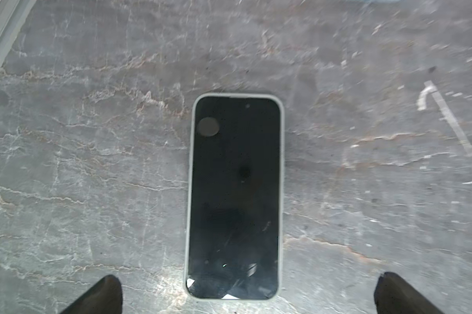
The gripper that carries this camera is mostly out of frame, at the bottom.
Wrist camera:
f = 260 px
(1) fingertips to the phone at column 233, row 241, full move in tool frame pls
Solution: 1.1 centimetres to the left, then 6.7 centimetres down, then 8.8 centimetres forward.
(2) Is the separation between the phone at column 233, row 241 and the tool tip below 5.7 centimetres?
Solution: No.
